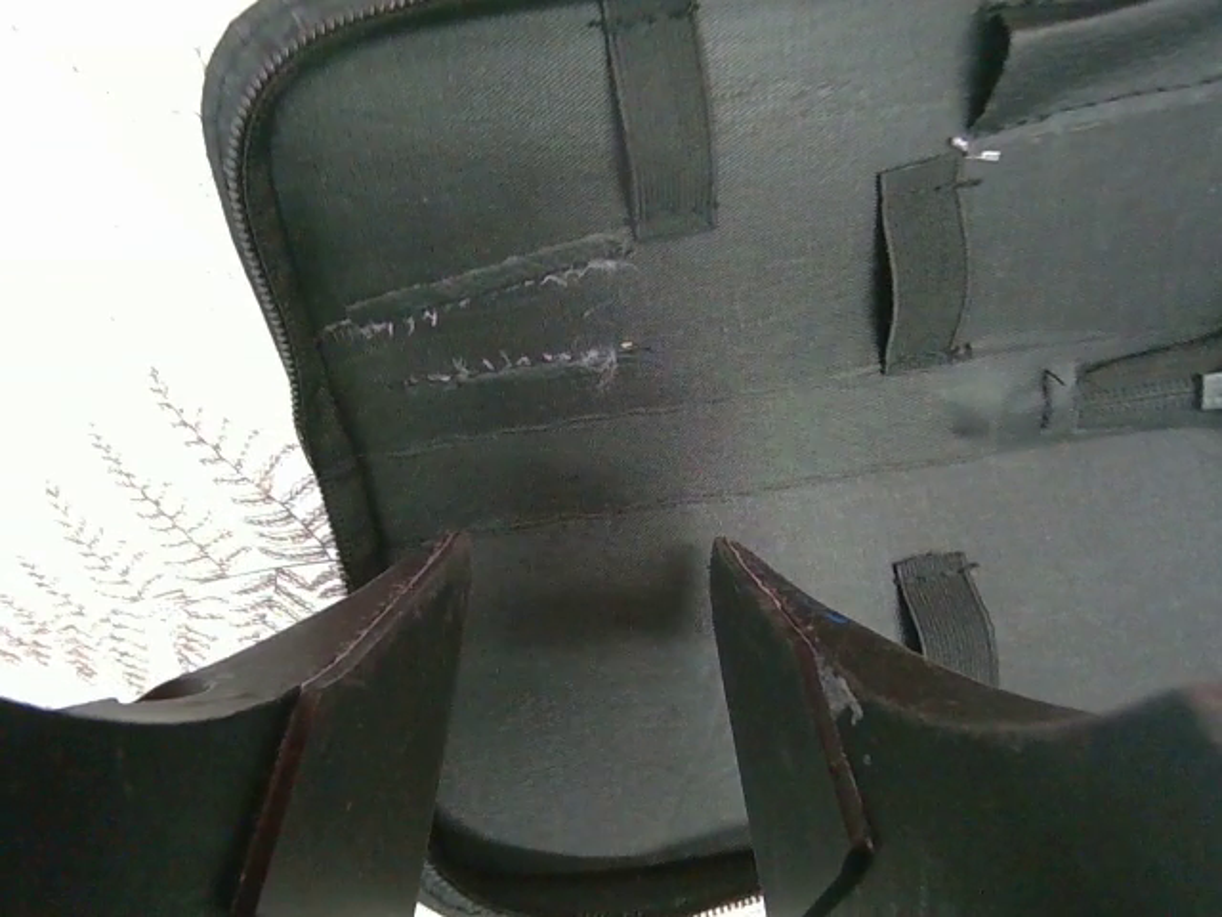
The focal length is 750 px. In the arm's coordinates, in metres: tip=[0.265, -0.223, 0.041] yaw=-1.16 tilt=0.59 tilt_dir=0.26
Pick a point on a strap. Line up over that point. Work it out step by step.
Strap: pixel (652, 33)
Going straight down, the gripper lands at: (581, 519)
Offset right in the image ≈ 0.012 m
Offset up in the image ≈ 0.096 m
Image right, in the arm's axes = (cos(yaw), sin(yaw)) = (cos(-1.16), sin(-1.16)) = (0.399, -0.917)
Image up, in the arm's axes = (-sin(yaw), cos(yaw)) = (0.917, 0.399)
Move = offset right × image right + offset up × image up = 0.012 × (0.399, -0.917) + 0.096 × (0.917, 0.399) = (0.093, 0.027) m
Goal = tip + move = (0.265, -0.223) + (0.093, 0.027) = (0.358, -0.196) m
Distance to move = √(0.093² + 0.027²) = 0.097 m
Lined up already (within 0.02 m)? 0.097 ≥ 0.02, so no
